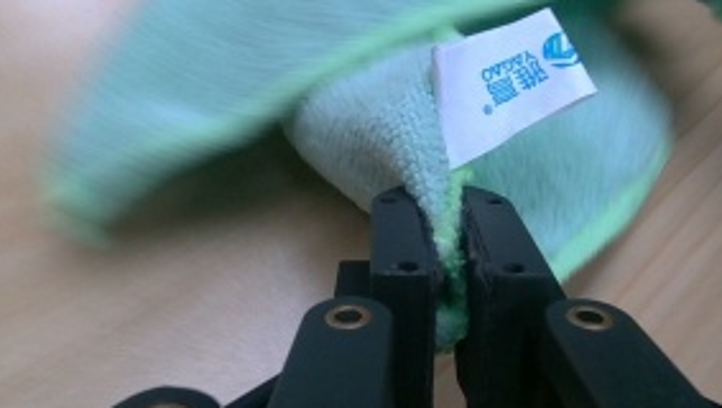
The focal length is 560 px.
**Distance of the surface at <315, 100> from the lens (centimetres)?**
Looks like 14.2 centimeters.

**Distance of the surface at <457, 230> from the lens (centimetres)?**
Looks like 10.2 centimeters.

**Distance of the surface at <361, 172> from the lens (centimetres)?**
Looks like 12.7 centimeters.

